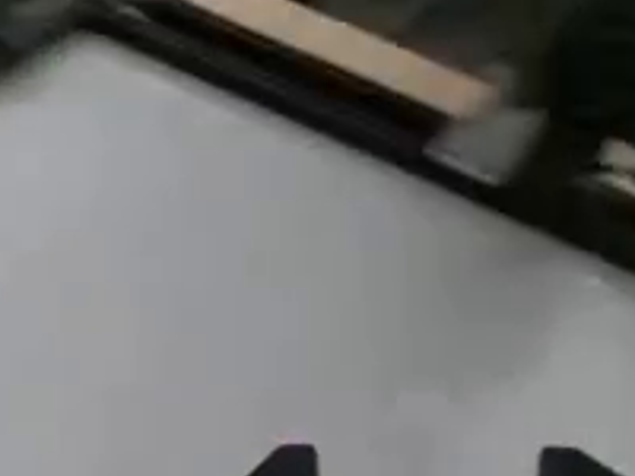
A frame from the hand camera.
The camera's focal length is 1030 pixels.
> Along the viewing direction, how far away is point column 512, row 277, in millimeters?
678 mm
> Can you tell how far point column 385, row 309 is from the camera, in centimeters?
62.0 cm
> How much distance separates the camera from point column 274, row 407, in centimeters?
53.5 cm
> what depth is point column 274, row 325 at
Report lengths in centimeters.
58.6 cm
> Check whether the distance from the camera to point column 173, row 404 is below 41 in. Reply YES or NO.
YES
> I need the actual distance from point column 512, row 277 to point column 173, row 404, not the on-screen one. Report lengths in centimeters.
26.3 cm
